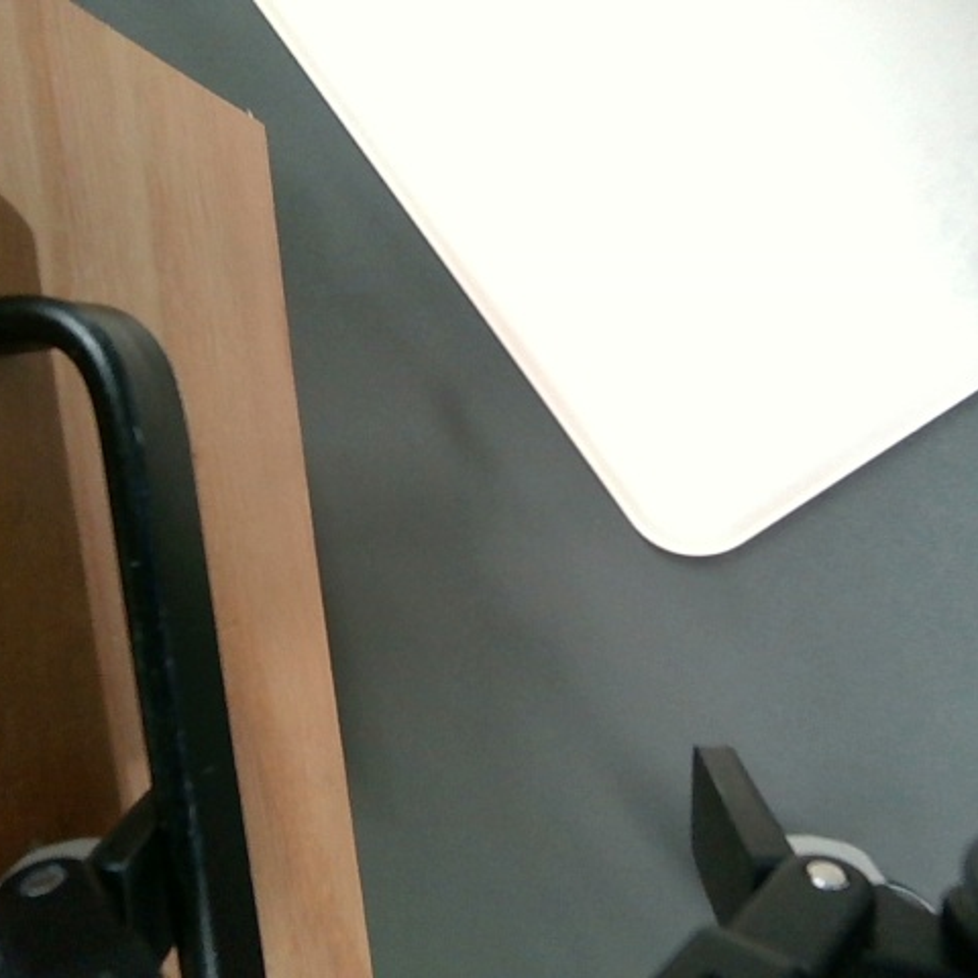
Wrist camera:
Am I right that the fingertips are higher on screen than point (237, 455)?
no

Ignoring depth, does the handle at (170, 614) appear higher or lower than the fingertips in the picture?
higher

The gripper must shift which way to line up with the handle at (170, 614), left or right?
left

